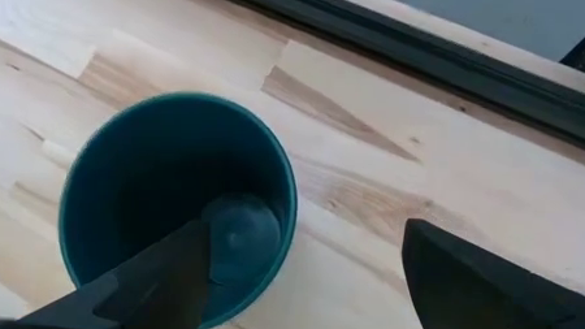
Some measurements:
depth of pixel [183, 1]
28.8cm

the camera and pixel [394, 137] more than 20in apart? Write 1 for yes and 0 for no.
0

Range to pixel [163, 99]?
14.8cm

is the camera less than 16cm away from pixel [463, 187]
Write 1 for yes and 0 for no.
0

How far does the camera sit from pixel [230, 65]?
27.2cm

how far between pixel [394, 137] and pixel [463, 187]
4.7cm

